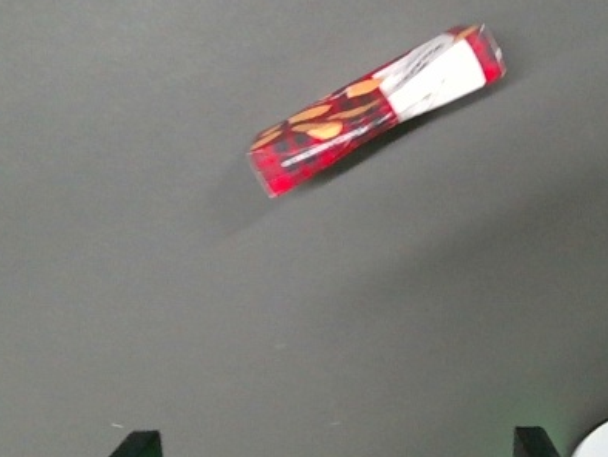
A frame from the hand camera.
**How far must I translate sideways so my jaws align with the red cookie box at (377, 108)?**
Right: 0.5 inches.

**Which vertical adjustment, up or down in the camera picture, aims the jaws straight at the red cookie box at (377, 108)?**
Up.

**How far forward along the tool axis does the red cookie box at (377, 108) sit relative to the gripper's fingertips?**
12.6 inches.

